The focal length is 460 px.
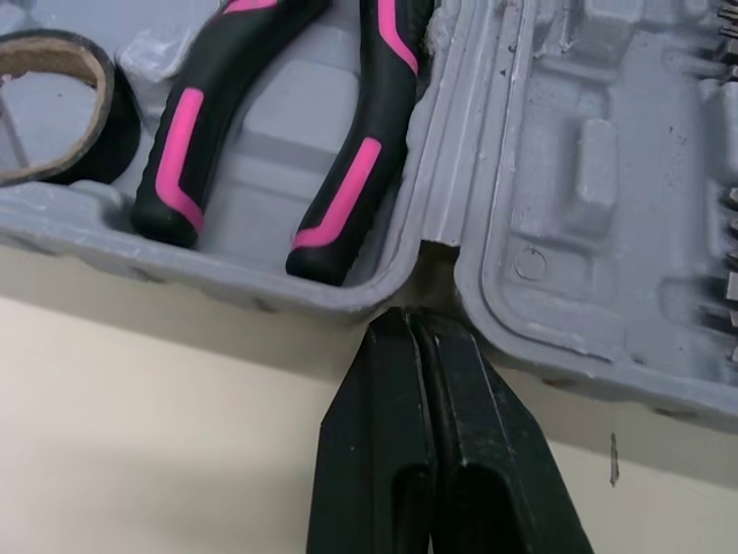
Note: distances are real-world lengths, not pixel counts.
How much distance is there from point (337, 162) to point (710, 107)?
0.311 ft

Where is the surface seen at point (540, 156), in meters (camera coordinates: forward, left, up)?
(0.109, -0.041, 0.029)

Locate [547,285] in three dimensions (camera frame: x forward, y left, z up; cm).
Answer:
(9.9, -3.9, -0.2)

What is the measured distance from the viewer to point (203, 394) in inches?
3.61

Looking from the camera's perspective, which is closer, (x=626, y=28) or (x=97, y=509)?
(x=97, y=509)

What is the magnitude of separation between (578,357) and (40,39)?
13.0cm

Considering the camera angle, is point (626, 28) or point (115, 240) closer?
point (115, 240)

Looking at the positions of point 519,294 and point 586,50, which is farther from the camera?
point 586,50

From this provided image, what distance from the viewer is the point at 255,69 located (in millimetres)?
108

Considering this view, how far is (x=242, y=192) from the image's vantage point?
0.103 m

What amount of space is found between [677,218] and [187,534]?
0.123m

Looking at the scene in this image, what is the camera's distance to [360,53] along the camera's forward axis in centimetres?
11.0

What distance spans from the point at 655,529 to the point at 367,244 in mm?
80

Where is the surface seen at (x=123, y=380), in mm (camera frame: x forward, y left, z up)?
(91, 50, -21)

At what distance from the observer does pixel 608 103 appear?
0.385 ft

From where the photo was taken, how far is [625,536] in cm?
8.7

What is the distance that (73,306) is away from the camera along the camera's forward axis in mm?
96

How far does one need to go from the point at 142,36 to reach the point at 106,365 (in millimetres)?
74

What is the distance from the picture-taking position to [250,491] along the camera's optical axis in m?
0.086

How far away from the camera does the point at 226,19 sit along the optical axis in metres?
0.104
